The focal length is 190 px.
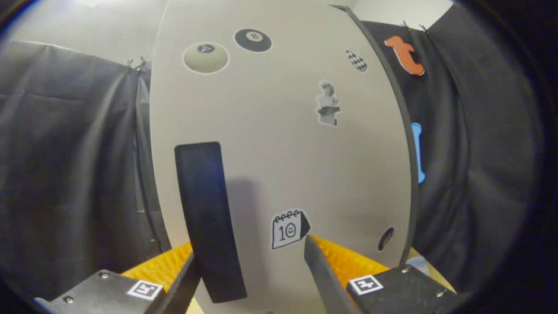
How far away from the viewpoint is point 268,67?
0.163 m

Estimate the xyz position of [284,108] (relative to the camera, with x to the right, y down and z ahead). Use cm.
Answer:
(0.5, -4.9, 16.6)

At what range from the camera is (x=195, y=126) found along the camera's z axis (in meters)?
0.128

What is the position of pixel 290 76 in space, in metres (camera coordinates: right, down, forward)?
(0.013, -0.089, 0.174)

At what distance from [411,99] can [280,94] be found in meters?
0.913

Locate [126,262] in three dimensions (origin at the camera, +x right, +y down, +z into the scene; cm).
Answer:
(-39.5, 31.9, 31.8)

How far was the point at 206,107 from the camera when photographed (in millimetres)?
133

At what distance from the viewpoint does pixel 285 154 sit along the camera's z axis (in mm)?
161

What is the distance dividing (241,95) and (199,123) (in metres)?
0.043

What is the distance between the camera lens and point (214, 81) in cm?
13.8

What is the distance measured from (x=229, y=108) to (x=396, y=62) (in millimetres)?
1016

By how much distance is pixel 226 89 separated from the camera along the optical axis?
0.467 feet

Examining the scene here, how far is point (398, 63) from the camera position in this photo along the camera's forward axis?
2.420 ft

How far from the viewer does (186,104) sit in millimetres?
126

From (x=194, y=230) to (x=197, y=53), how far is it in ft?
0.511

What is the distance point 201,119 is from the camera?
0.131 m
